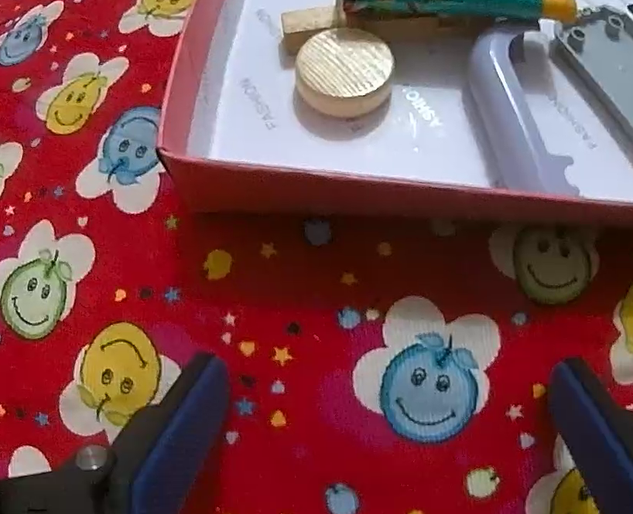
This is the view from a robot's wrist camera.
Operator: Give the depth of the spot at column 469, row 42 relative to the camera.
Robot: 15.0 cm
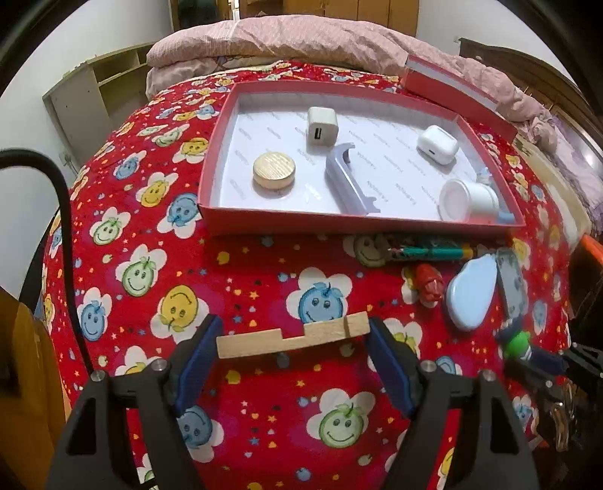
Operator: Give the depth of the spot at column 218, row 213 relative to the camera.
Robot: 12.0 cm
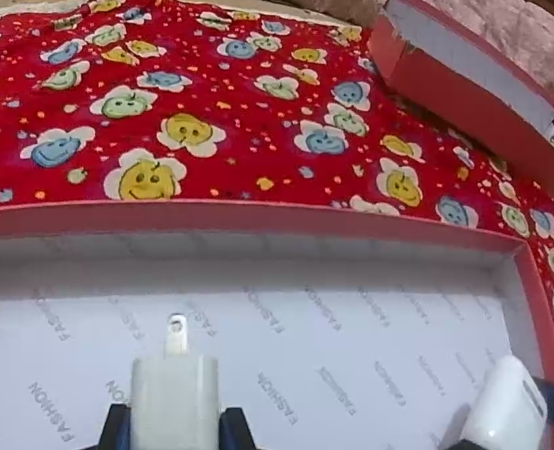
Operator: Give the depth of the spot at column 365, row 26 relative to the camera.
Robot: 60.6 cm
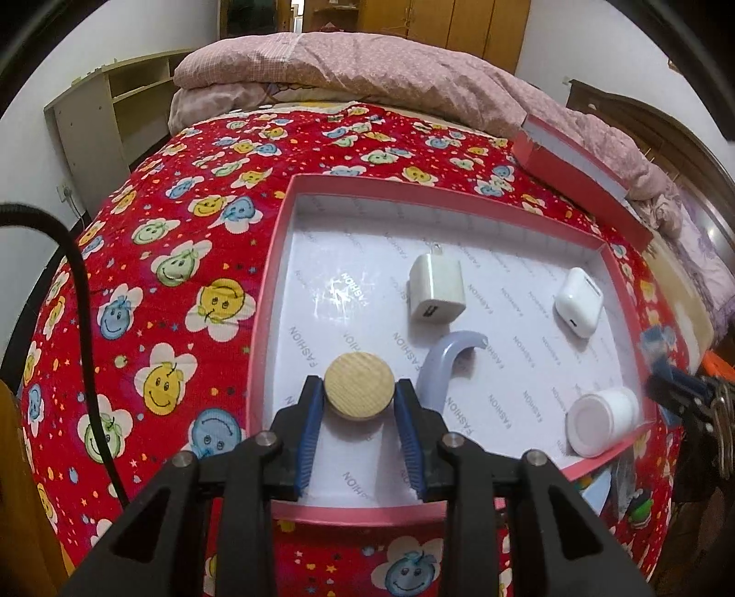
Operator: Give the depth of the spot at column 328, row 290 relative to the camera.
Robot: 15.2 cm
